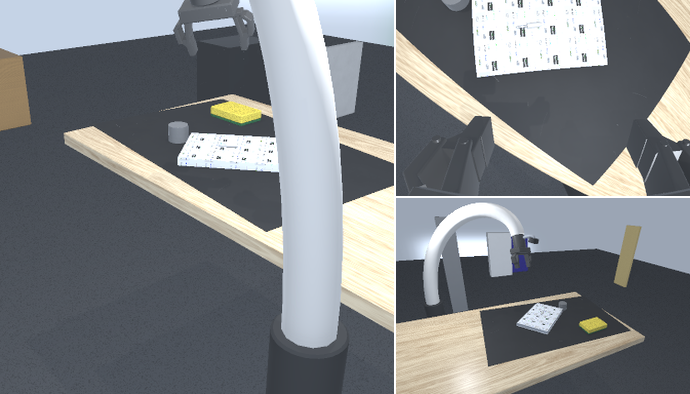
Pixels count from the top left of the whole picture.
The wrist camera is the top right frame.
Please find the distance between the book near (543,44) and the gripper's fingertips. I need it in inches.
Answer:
Distance from the claw tips to the book near (543,44) is estimated at 9.5 in.
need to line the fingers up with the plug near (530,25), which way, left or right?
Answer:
In the photo, the plug near (530,25) is found to the left of the gripper.
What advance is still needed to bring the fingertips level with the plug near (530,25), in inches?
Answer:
The approach depth from the fingertips to the plug near (530,25) is about 9.3 in.
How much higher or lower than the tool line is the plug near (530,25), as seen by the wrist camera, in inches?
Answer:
In gripper coordinates, the vertical delta from the gripper's pointing axis to the plug near (530,25) is 1.7 in up.
